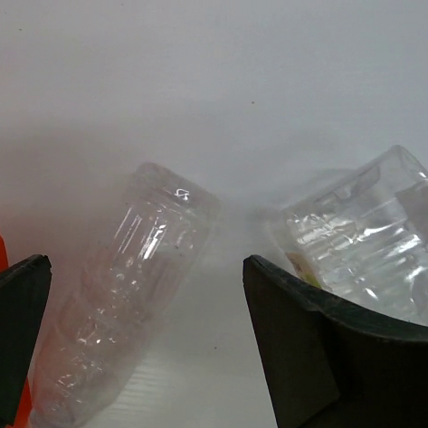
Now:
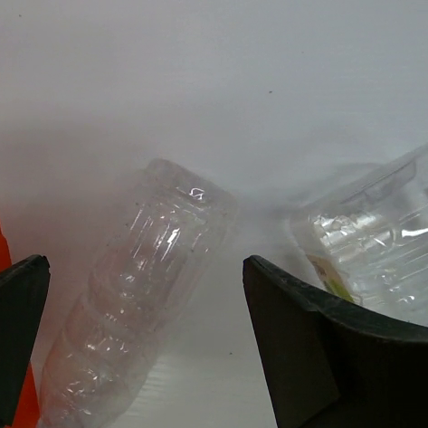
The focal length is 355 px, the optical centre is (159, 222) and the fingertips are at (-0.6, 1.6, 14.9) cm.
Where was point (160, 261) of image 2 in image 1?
[148, 258]
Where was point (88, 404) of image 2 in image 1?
[78, 395]
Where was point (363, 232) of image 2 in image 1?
[333, 229]
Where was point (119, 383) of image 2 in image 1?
[109, 374]
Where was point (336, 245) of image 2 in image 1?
[309, 242]
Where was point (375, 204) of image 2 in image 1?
[345, 205]
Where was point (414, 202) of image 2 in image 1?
[379, 203]
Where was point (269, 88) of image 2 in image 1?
[251, 98]
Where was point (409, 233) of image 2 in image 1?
[373, 230]
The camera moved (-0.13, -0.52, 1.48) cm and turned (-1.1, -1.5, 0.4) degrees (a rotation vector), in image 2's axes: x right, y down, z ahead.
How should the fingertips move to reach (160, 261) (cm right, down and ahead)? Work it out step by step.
Match in image 1: (148, 258)
Lens distortion: small
With the camera's turn undone = (148, 258) rotated by (1.1, 1.5, -0.4) degrees = (158, 251)
Shift in y = 251 - 261 = -10 px
Pixels from centre = 251 - 222 = 29 px
Depth = (focal length * move down - pixels from centre * move ahead) / shift = (355 * (-0.52) - 29 * 1.48) / (-10) = (-184.6 - 42.92) / (-10) = -227.52 / (-10) = 22.8 cm
Right of the camera = (x - centre x) * depth / focal length = (160 - 159) * 22.8 / 355 = 0.1 cm
Down from the camera = (y - centre y) * depth / focal length = (261 - 222) * 22.8 / 355 = 2.5 cm
Offset = (right, down, depth) - fingertips = (0.1, 2.5, 22.8) - (-0.6, 1.6, 14.9) = (0.7, 0.9, 7.9) cm
If I closed now, would that point be between the fingertips? no
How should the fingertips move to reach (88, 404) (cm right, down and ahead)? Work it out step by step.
Match in image 1: (78, 395)
Lens distortion: small
With the camera's turn undone = (78, 395) rotated by (1.1, 1.5, -0.4) degrees = (90, 386)
Shift in y = 386 - 404 = -18 px
Pixels from centre = 386 - 222 = 164 px
Depth = (focal length * move down - pixels from centre * move ahead) / shift = (355 * (-0.52) - 164 * 1.48) / (-18) = (-184.6 - 242.72) / (-18) = -427.32 / (-18) = 23.7 cm
Right of the camera ~ -4.8 cm
Down from the camera ~ 12.3 cm
Offset = (right, down, depth) - fingertips = (-4.8, 12.3, 23.7) - (-0.6, 1.6, 14.9) = (-4.2, 10.7, 8.8) cm
If I closed now, would that point be between the fingertips? no
